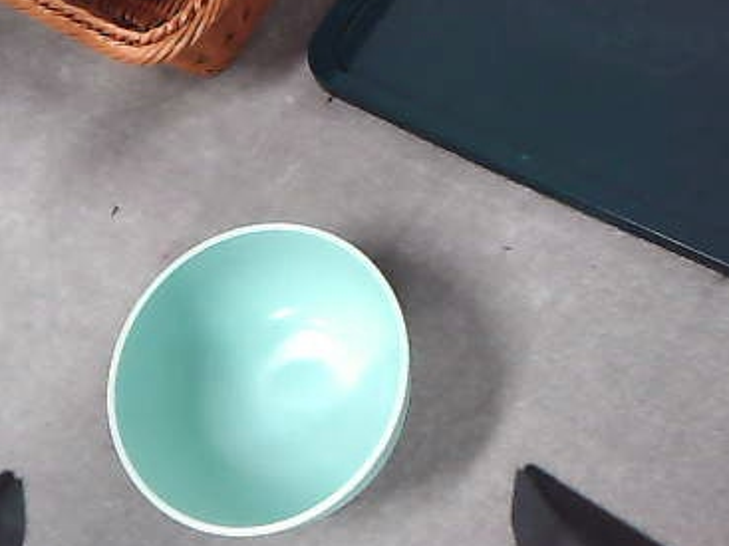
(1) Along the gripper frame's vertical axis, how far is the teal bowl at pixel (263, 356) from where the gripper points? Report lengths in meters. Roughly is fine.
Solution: down by 0.10
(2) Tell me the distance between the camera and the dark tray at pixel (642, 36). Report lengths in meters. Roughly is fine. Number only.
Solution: 0.38
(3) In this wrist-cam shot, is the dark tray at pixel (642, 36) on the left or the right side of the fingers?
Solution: right
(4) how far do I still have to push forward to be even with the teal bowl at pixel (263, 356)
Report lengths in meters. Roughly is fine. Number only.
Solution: 0.25
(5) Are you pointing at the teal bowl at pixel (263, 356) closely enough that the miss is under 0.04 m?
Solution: no
